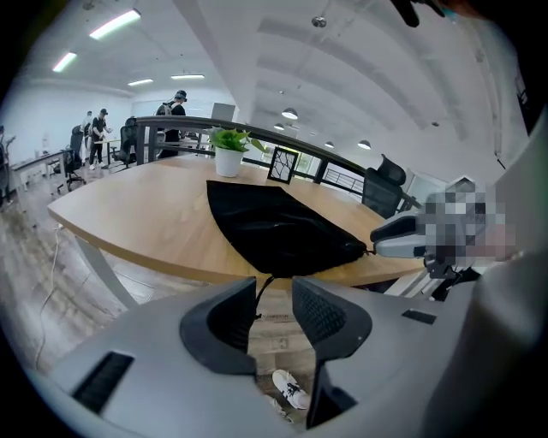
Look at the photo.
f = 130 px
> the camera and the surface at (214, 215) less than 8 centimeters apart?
No
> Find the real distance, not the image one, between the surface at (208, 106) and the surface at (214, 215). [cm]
Around 555.4 centimeters.
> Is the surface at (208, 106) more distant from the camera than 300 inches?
No
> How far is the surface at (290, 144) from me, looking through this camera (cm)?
84.9 centimeters from the camera.
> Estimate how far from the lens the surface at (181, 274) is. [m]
The camera is 0.118 meters from the surface at (181, 274).
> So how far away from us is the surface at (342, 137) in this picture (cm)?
I'd estimate 465.4 centimeters.
